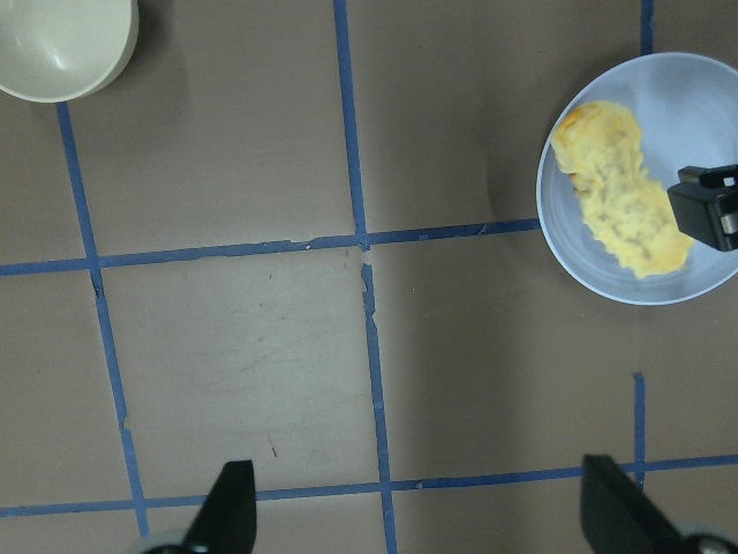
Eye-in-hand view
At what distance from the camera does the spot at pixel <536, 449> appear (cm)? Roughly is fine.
50 cm
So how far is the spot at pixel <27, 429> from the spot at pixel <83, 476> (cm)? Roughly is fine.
7 cm
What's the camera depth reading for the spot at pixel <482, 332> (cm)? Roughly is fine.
48 cm
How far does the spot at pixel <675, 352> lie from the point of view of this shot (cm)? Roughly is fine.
48 cm
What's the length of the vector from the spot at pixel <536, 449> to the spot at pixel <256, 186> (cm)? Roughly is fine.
35 cm
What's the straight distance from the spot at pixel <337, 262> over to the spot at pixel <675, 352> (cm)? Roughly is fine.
31 cm
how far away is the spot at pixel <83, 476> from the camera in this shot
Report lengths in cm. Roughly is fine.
51 cm
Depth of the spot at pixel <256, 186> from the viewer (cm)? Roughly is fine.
46 cm
